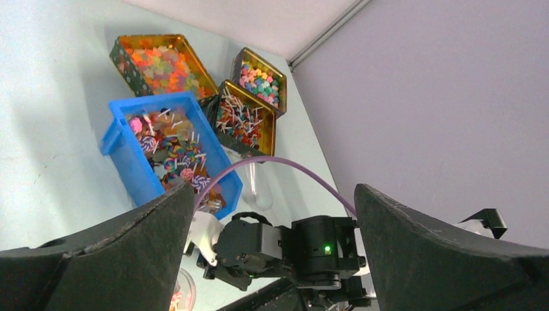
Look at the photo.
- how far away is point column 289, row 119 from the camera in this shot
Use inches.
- 35.8 in
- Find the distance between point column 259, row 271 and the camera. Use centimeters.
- 35.0 cm
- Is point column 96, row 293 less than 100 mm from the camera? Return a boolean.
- true
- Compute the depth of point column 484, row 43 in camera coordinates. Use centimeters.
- 70.6 cm
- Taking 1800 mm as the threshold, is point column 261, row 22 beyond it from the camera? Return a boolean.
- false
